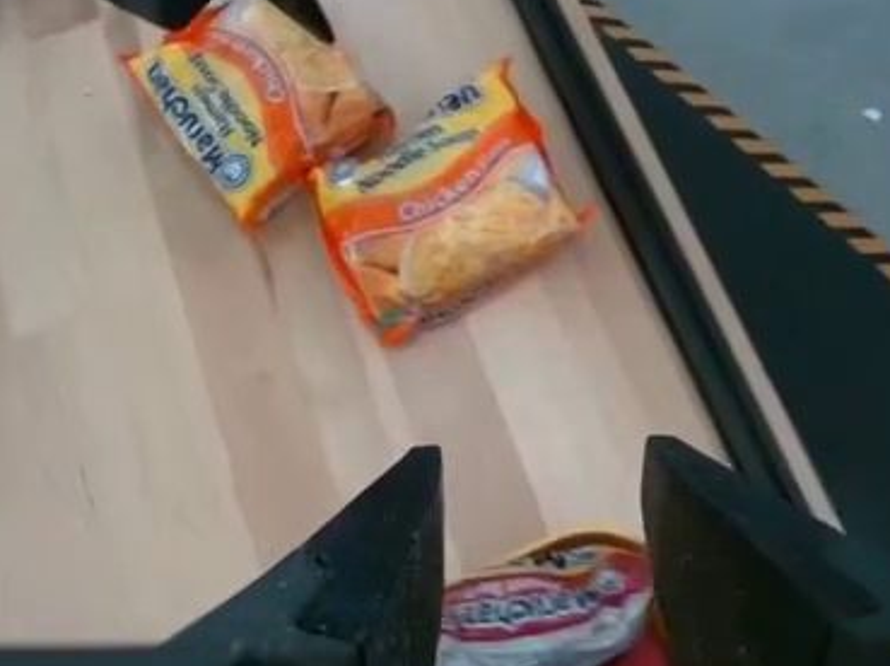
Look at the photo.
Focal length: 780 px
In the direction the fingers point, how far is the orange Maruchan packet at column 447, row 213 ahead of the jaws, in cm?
30.5

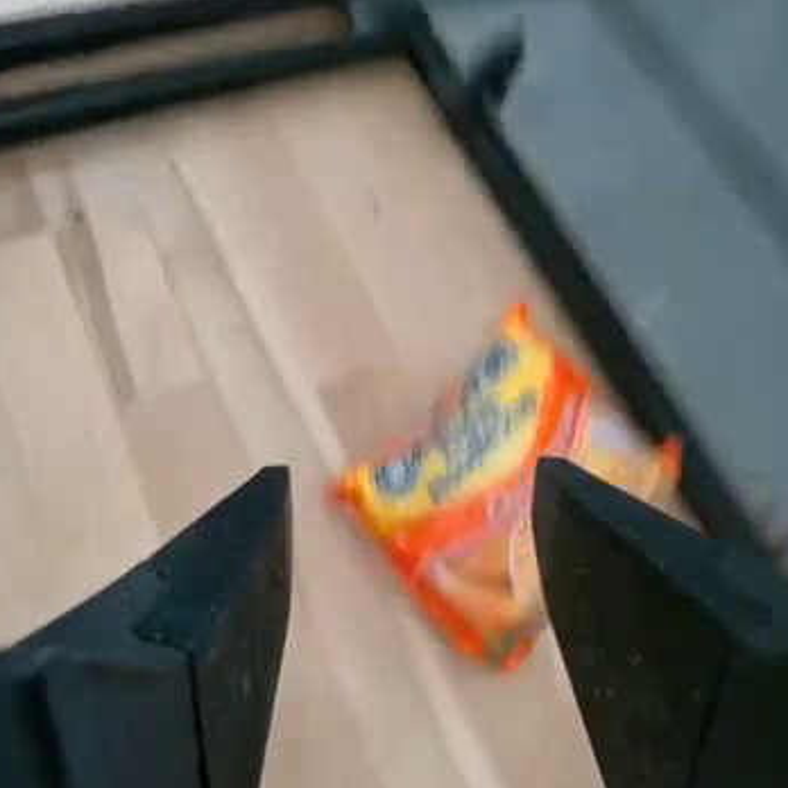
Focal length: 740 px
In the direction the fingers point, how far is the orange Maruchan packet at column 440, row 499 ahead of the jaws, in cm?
18.1

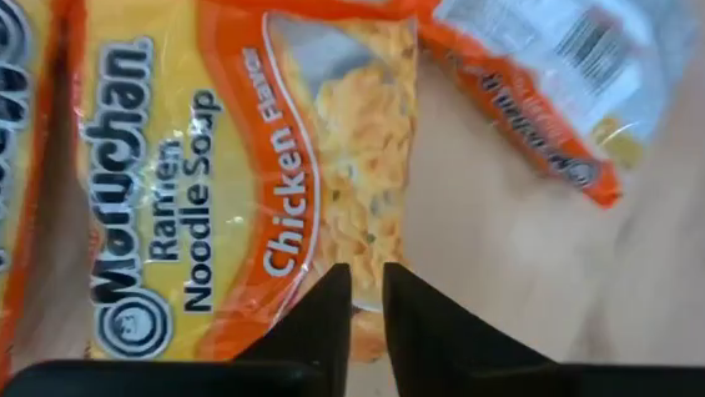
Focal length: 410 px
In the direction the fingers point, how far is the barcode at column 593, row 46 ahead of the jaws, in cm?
9.6

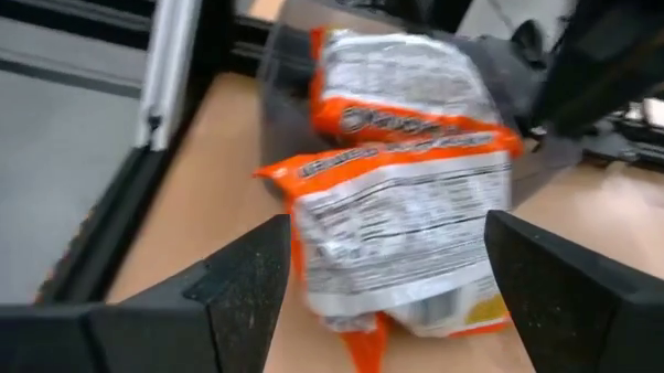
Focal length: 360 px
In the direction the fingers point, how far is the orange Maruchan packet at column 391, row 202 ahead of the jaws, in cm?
5.2

